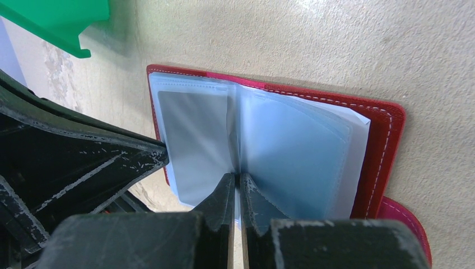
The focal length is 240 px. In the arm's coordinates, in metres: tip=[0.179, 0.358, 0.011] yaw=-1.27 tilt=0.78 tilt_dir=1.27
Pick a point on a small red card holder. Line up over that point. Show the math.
Small red card holder: at (385, 113)
Where the gripper would land: (246, 175)
Error right in the picture ≈ 0.068 m
Error up in the picture ≈ 0.055 m
Picture right, in the arm's axes = (cos(yaw), sin(yaw)) = (cos(-1.27), sin(-1.27)) = (0.296, -0.955)
Picture up, in the arm's axes = (-sin(yaw), cos(yaw)) = (0.955, 0.296)
Move = error right × picture right + error up × picture up = 0.068 × (0.296, -0.955) + 0.055 × (0.955, 0.296) = (0.073, -0.049) m
Target = tip + move = (0.179, 0.358) + (0.073, -0.049) = (0.252, 0.309) m
Distance to move = √(0.073² + (-0.049)²) = 0.088 m
Already lined up (within 0.02 m)? 0.088 ≥ 0.02, so no
